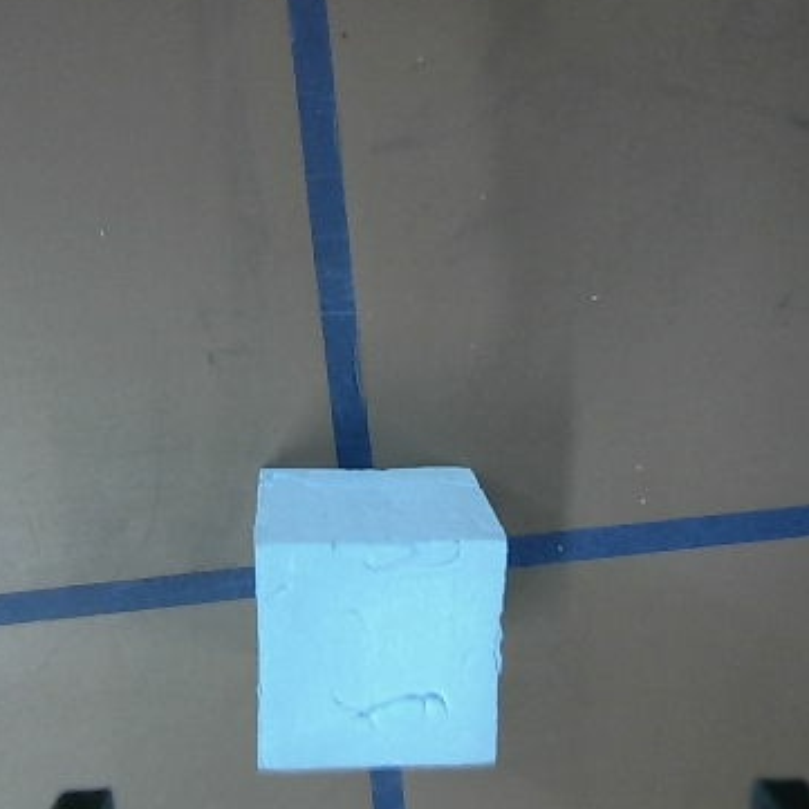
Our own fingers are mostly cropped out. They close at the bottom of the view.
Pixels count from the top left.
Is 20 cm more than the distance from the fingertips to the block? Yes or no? Yes
